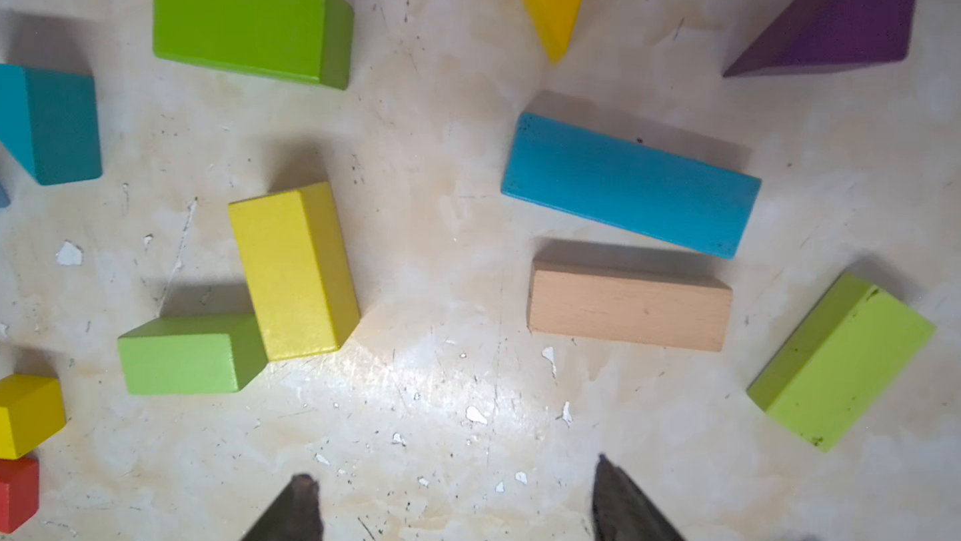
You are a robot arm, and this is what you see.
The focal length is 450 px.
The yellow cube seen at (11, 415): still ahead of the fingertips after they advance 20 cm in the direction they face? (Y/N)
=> N
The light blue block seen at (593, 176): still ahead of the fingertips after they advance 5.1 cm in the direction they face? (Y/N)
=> Y
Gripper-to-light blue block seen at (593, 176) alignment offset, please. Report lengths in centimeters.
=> 4.9 cm to the right, then 3.5 cm up
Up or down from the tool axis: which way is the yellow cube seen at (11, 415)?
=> down
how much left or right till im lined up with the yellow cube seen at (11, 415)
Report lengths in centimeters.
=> 20.0 cm to the left
